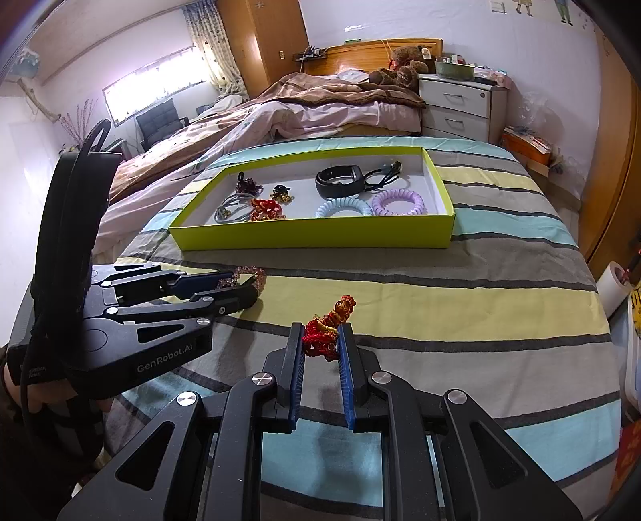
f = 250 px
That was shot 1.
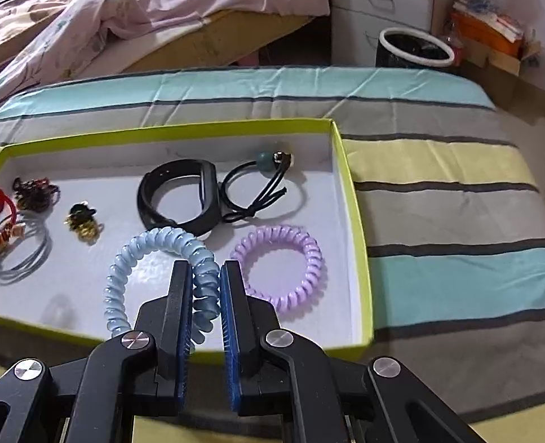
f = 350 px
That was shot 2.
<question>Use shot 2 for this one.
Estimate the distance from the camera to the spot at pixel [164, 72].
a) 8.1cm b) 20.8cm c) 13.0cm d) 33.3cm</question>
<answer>d</answer>
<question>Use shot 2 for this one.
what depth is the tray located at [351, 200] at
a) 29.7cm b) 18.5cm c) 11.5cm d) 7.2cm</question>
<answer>b</answer>
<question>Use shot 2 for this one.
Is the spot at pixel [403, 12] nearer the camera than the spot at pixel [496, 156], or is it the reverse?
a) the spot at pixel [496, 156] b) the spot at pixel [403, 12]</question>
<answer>a</answer>
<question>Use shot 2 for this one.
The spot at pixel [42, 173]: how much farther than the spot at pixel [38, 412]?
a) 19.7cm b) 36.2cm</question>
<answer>a</answer>
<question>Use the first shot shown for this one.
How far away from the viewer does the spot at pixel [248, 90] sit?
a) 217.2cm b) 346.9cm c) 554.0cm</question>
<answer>a</answer>
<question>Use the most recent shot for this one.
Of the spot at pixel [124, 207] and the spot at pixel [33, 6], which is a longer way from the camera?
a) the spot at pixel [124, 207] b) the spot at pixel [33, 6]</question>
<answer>b</answer>
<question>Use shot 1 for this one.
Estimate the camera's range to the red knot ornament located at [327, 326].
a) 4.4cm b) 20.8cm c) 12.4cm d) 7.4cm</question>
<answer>c</answer>
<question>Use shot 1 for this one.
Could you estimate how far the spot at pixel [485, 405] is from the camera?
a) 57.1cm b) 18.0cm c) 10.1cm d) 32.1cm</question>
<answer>c</answer>
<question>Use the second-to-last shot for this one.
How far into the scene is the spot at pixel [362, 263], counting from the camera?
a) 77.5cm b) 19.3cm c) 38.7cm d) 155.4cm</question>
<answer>b</answer>
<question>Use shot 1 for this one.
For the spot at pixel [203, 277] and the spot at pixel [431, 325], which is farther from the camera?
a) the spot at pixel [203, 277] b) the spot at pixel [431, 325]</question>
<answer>a</answer>
